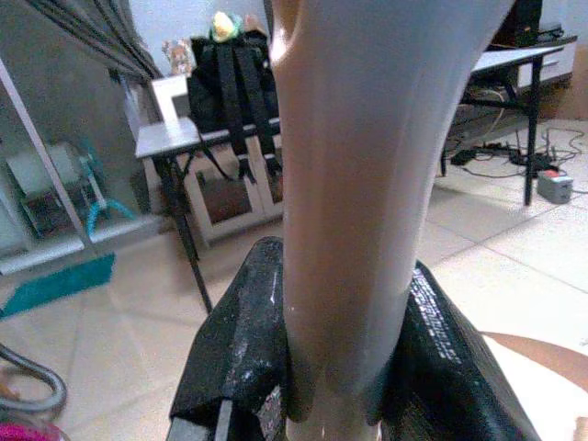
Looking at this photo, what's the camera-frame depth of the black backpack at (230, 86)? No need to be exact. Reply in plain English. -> The black backpack at (230, 86) is at a depth of 94 cm.
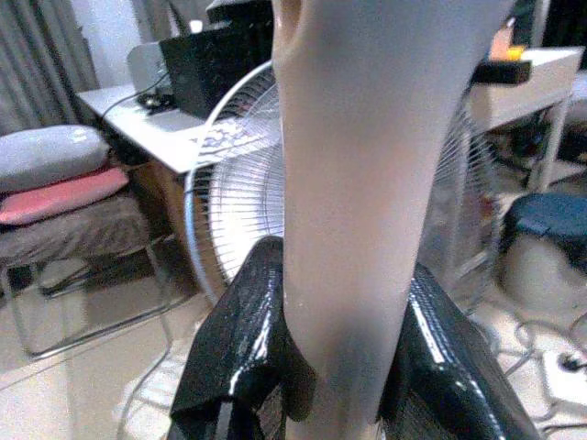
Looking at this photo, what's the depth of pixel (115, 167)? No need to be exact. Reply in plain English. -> Pixel (115, 167) is at a depth of 118 cm.
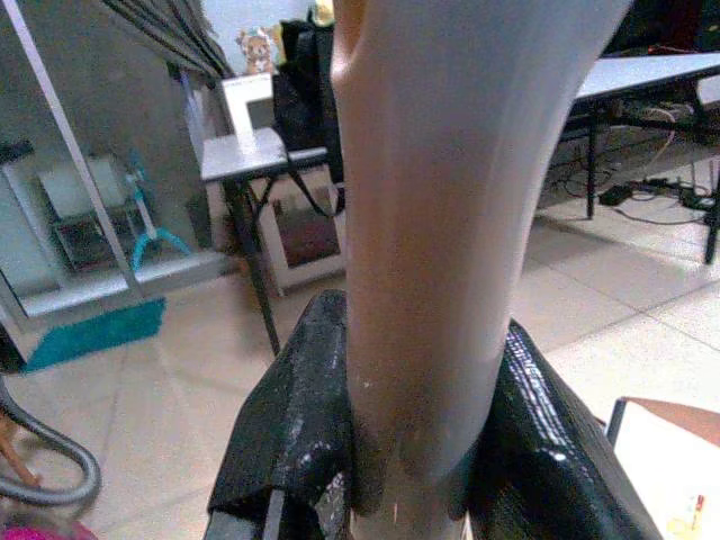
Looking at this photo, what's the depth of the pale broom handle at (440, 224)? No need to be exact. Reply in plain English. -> The pale broom handle at (440, 224) is at a depth of 5 cm.
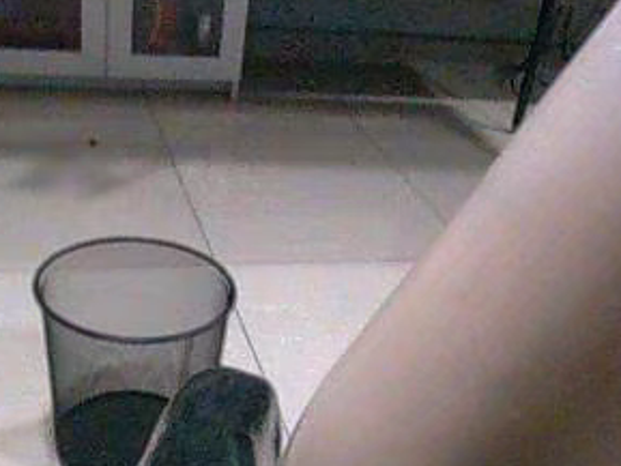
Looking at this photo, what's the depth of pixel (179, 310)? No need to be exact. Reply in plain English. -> Pixel (179, 310) is at a depth of 108 cm.
